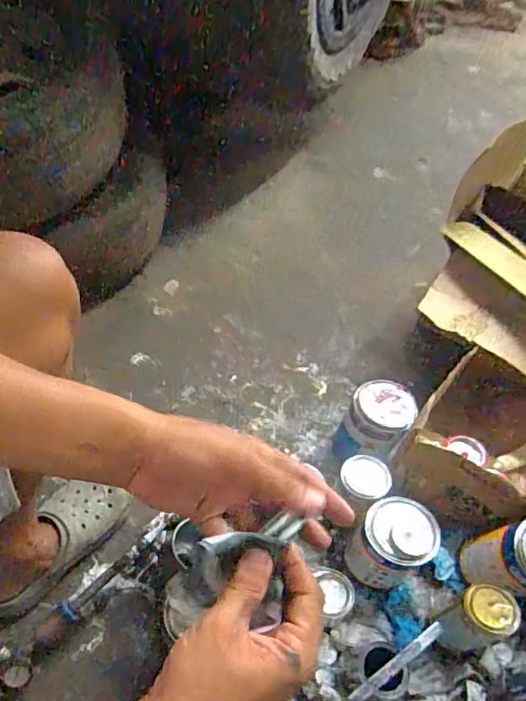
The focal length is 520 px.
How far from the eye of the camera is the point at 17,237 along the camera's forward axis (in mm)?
503

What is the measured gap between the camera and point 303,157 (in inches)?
64.13

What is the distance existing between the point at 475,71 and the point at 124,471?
6.711ft

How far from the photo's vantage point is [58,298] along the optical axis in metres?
0.492

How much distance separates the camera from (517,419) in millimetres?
1086

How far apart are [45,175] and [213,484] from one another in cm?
82.7

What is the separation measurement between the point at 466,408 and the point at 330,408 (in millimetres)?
300

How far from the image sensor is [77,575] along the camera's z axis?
0.727m

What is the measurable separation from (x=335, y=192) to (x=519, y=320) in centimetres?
68.2

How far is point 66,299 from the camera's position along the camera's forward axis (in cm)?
49.5

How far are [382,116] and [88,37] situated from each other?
1.162 m

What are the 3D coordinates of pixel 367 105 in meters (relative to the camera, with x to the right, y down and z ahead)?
(0.281, -0.689, 1.846)

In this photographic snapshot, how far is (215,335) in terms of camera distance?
3.615ft

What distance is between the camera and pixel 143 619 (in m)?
0.715

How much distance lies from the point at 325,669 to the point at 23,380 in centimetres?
62.4

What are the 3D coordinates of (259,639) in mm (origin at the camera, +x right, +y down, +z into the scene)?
(-2, 181, 292)

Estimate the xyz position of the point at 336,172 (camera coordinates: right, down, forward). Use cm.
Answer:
(17.2, -44.3, 159.4)

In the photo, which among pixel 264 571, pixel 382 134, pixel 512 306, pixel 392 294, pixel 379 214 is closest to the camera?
pixel 264 571

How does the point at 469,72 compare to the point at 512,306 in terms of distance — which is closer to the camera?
the point at 512,306

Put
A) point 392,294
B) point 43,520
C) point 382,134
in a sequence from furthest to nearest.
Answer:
point 382,134, point 392,294, point 43,520

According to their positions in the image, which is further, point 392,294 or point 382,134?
point 382,134

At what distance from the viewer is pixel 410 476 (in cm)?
88.7

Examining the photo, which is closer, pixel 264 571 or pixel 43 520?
pixel 264 571
